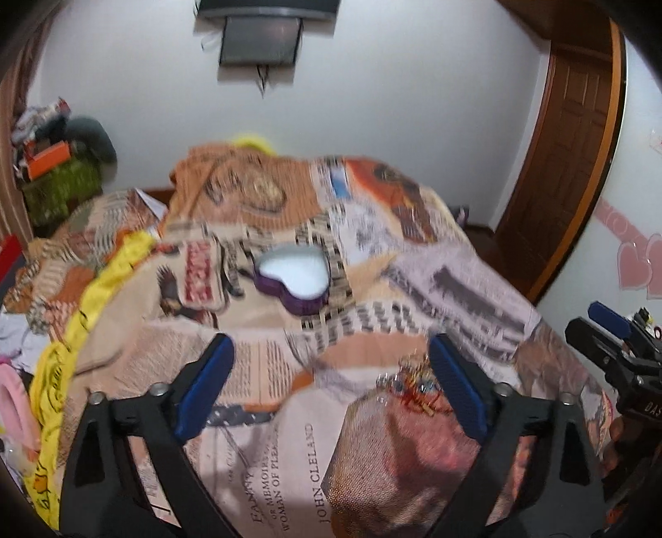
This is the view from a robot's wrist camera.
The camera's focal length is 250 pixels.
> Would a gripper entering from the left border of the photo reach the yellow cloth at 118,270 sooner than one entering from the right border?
yes
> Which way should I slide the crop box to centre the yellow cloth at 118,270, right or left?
left
